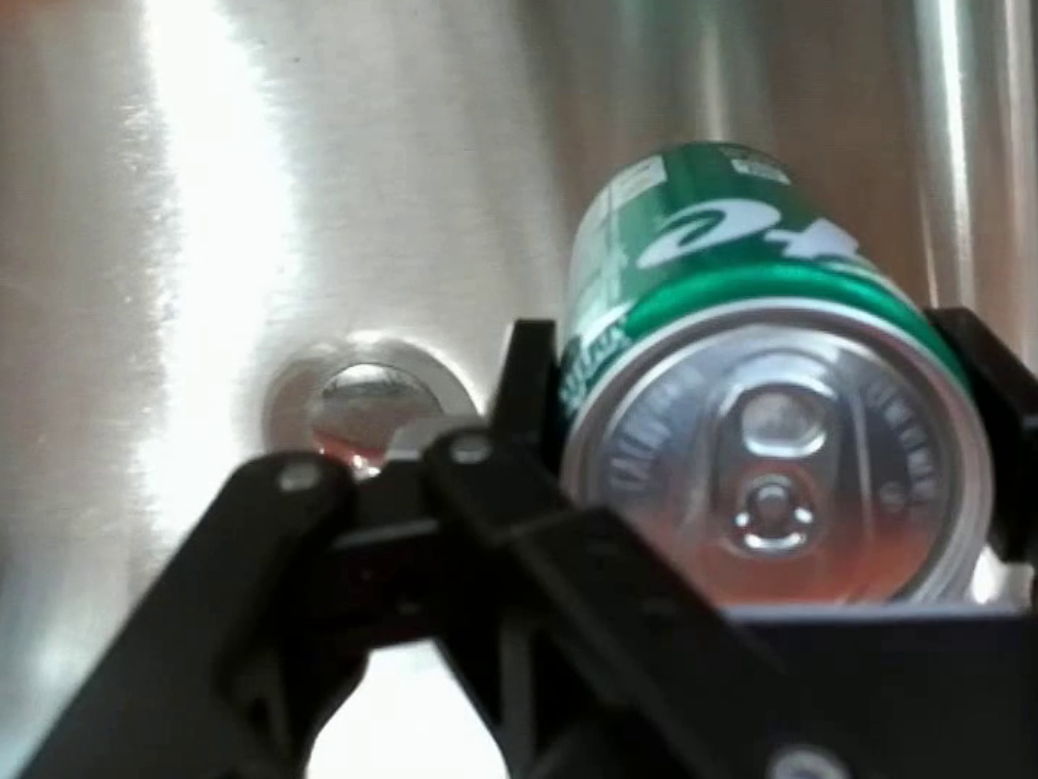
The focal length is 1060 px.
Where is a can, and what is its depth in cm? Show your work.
Position in the image: (774, 433)
Edge pixels: (561, 377), (959, 370)
Apparent span = √((959 − 561)² + (377 − 370)²) = 398 px
Real span ≈ 5.2 cm
Depth = focal length × real span / apparent span = 1060 × 5.2 / 398 = 13.8 cm
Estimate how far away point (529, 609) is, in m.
0.10
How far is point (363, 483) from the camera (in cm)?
12.4
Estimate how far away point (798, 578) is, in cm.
14.6
